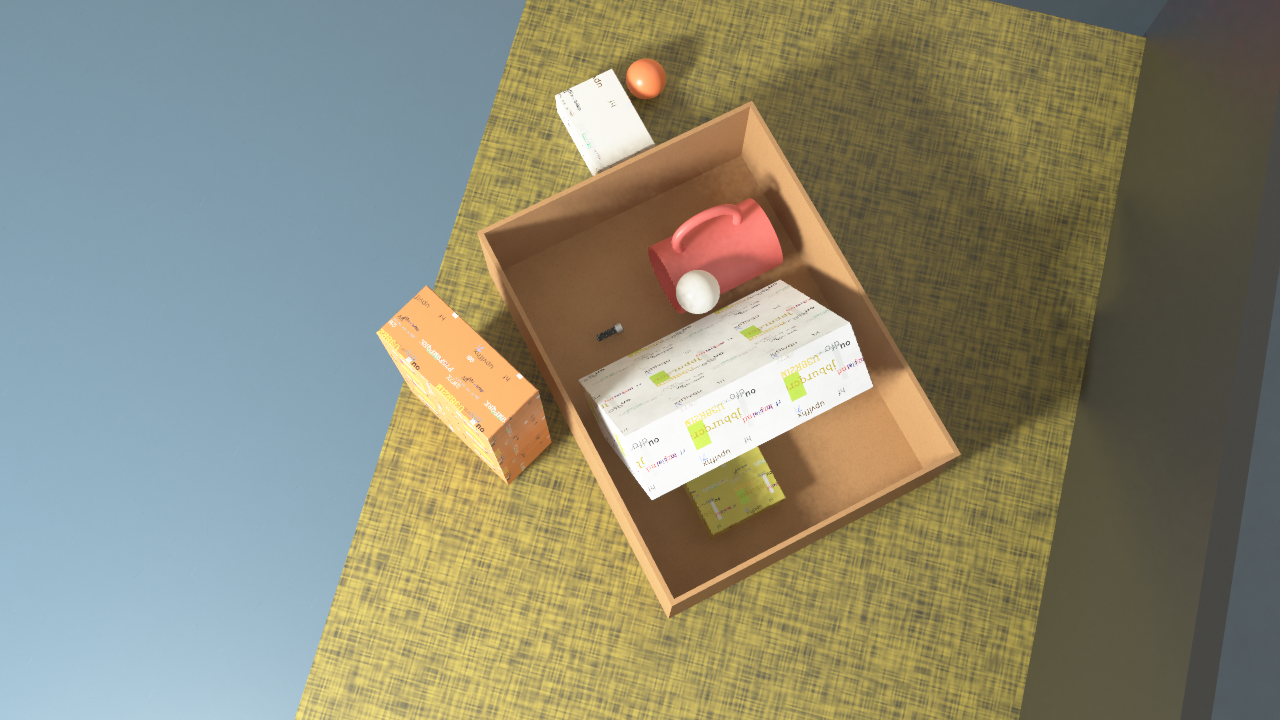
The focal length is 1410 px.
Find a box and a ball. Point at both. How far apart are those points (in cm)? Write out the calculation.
Box: at (603, 122), depth: about 147.1 cm
Ball: at (645, 78), depth: about 148.4 cm
Gap in the image plane: about 6.5 cm
Depth gap = 148.4 - 147.1 = 1.3 cm
Distance = sqrt(gap in the image plane^2 + depth gap^2) = sqrt(6.5^2 + 1.3^2) = 6.6 cm
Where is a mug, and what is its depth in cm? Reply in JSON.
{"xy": [718, 248], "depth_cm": 139.4}
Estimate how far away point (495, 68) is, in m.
2.395
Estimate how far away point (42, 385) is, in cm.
224.0
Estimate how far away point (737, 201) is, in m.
1.487
